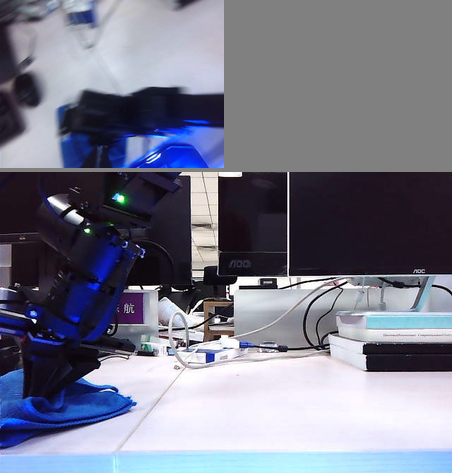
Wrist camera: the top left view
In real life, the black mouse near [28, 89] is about 101 mm long.
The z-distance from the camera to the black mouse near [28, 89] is 437 mm.
